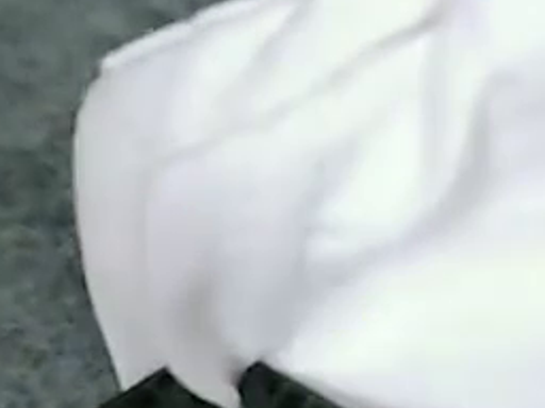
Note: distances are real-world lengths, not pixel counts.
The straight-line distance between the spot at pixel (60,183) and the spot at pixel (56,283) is 14 mm.
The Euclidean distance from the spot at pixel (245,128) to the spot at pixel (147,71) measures 12 mm.
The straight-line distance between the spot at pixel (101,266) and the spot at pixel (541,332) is 51 mm.
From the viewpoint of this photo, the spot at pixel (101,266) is 112 mm away.
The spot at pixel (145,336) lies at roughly 114 mm from the camera.
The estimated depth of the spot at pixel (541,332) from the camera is 106 mm.
